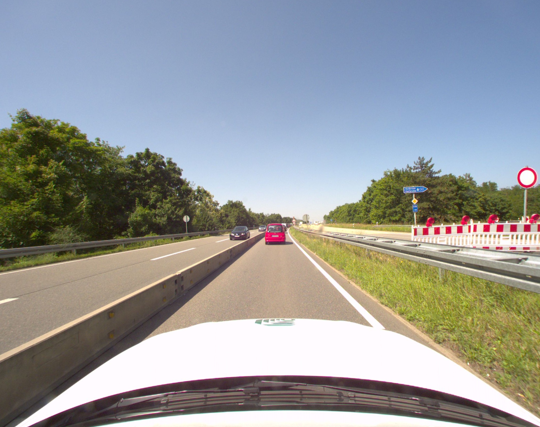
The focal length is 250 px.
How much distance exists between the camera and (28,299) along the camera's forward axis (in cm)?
532

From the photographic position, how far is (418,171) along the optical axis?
42793 millimetres

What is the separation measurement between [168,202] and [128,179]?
19.5 ft

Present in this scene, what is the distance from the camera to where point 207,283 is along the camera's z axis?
659 centimetres

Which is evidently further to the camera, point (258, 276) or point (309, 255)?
point (309, 255)

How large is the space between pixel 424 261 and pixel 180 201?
120ft

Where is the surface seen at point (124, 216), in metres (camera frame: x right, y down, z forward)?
(-18.38, 0.39, 31.38)

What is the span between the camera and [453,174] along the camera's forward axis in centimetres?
4726

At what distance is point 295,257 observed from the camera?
11.7 m

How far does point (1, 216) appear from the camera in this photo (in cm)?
1373

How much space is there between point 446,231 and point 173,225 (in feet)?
99.7

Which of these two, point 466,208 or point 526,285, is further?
point 466,208

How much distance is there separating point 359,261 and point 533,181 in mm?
7096

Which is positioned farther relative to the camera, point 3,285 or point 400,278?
point 3,285

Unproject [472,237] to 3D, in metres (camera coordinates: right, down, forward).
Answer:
(13.20, 1.60, 15.96)

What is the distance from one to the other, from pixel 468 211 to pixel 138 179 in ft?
188

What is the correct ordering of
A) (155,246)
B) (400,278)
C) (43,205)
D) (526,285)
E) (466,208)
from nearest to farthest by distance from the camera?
(526,285)
(400,278)
(43,205)
(155,246)
(466,208)

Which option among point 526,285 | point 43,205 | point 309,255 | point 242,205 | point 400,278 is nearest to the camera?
point 526,285

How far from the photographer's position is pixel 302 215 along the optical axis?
86.7 ft

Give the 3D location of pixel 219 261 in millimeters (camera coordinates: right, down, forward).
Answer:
(-1853, 1733, 8967)

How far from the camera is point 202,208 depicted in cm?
5010

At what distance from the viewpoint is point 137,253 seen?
1473cm

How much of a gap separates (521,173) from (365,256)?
21.4 ft
